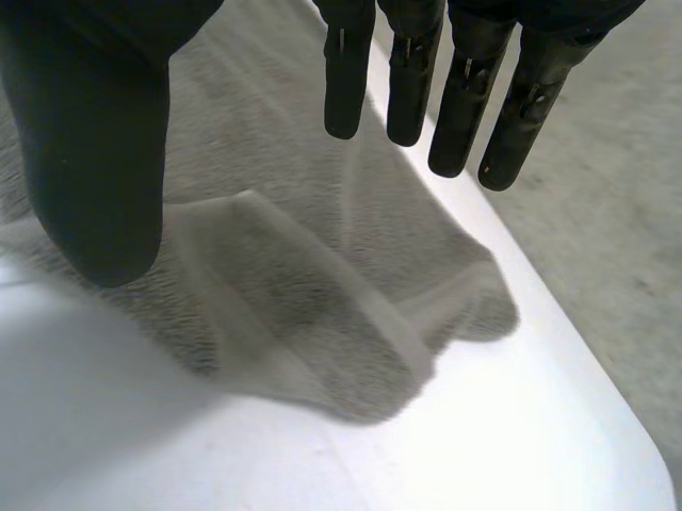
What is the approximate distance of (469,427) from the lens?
0.966ft

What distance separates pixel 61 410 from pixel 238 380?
0.069 metres

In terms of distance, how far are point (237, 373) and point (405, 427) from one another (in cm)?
11.6

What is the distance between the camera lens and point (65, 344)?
15.1 cm

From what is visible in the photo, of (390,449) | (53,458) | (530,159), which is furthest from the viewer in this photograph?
(530,159)

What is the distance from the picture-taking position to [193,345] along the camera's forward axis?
0.596 ft

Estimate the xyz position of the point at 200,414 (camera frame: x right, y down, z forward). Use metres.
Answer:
(-0.056, 0.067, 0.171)

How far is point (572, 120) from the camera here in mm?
590

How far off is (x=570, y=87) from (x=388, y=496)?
0.594 meters

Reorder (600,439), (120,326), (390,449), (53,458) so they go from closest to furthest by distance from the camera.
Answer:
(53,458) → (120,326) → (390,449) → (600,439)

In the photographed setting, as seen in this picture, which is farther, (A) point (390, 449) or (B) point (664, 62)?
(B) point (664, 62)

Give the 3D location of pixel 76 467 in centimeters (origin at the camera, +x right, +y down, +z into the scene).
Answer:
(-8.5, 7.0, 13.5)

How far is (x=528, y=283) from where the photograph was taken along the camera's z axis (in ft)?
1.924

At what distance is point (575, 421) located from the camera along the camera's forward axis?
17.41 inches

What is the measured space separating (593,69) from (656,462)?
54.4 cm

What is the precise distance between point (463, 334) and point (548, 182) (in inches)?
14.79

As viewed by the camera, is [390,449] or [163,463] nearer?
[163,463]

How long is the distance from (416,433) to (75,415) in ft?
0.607

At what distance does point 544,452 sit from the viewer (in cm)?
35.5

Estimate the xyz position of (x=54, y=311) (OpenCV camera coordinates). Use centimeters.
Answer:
(-10.5, 2.2, 15.4)

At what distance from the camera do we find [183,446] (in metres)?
0.160

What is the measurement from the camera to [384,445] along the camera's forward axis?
0.231 m

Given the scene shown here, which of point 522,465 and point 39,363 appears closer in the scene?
point 39,363
